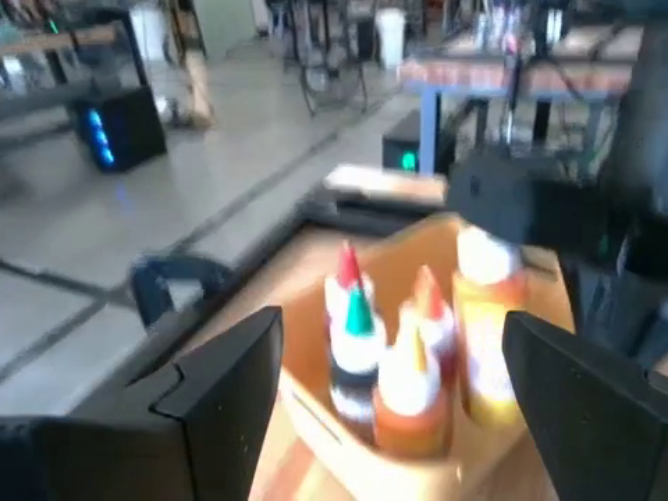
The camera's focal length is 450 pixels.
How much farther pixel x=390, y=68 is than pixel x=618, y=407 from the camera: 17 ft.
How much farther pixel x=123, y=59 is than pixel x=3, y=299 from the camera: 5 ft.
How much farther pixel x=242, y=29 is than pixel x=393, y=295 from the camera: 17 ft.
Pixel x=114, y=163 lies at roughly 10 ft from the camera.
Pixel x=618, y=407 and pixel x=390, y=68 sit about 18 ft from each other.
